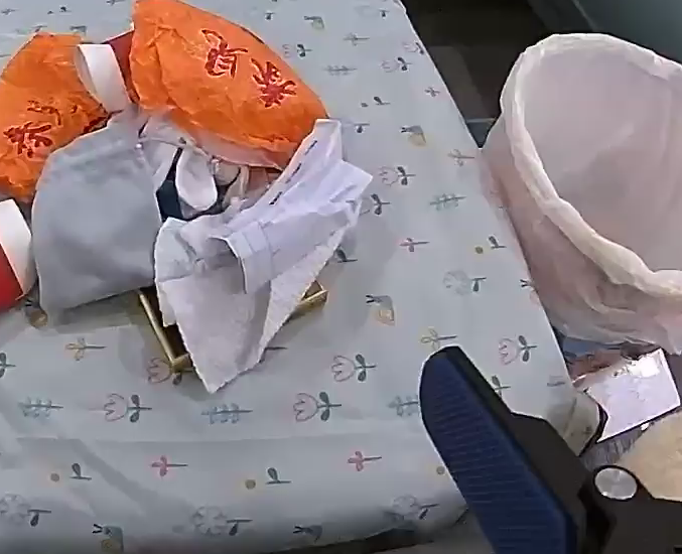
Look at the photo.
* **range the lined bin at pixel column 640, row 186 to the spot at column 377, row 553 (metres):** 0.43
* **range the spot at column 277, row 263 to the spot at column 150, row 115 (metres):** 0.11
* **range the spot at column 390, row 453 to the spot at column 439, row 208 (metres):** 0.16
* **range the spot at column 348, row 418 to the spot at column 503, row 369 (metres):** 0.09
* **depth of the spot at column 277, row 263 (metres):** 0.31
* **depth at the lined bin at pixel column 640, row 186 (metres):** 0.55
